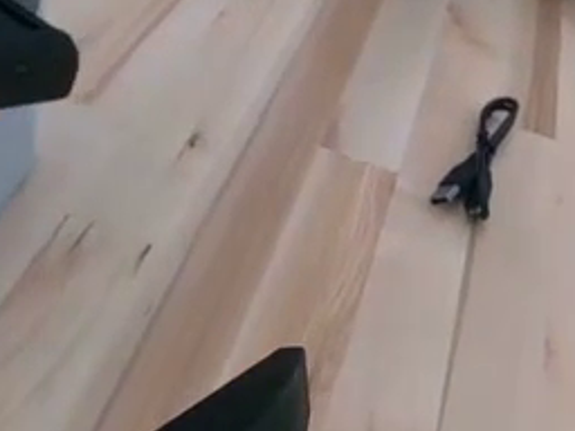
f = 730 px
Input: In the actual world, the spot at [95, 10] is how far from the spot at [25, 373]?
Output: 23.7 centimeters
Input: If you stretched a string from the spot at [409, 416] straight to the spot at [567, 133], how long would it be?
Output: 24.2 centimeters
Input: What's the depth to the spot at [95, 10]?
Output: 43.5 centimeters
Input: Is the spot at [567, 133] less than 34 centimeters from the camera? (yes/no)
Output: no
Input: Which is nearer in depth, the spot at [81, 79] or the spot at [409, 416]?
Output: the spot at [409, 416]
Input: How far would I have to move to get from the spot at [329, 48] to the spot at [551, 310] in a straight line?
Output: 21.5 centimeters
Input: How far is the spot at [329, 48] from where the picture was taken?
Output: 45.5 centimeters
